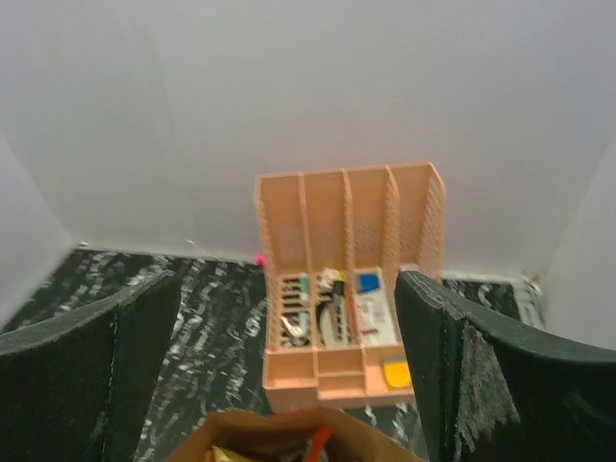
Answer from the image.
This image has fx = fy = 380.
the spot at 158,214 or the spot at 514,295 in front = the spot at 514,295
the spot at 166,386 range from camera = 69 cm
the spot at 370,231 z-depth = 79 cm
viewer distance to the spot at 502,187 = 70 cm
the spot at 424,216 z-depth = 75 cm
the spot at 363,251 camera depth = 83 cm
